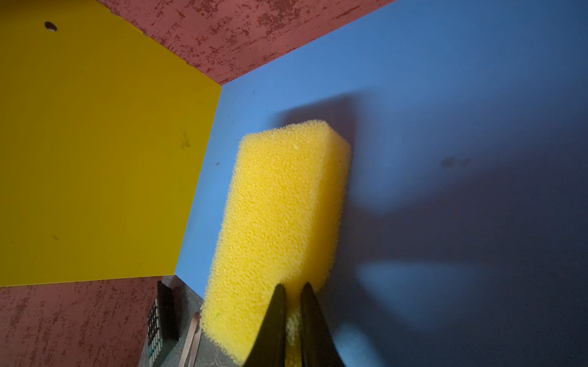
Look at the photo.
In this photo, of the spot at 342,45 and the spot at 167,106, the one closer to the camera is the spot at 342,45.
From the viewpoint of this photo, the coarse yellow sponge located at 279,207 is 4 inches away.
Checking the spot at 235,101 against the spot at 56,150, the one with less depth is the spot at 56,150.
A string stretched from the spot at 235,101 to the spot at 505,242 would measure 8 inches.
